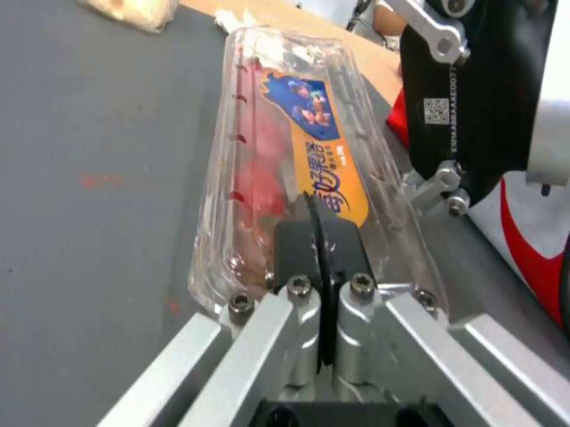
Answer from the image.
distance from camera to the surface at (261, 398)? Around 6.8cm.
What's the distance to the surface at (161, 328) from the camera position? Around 10.5cm.
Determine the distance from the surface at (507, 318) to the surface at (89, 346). Around 23.1cm.
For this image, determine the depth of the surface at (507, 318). Around 18.8cm.
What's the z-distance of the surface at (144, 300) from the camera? Around 10.8cm.
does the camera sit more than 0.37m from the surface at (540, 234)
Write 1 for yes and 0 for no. 0
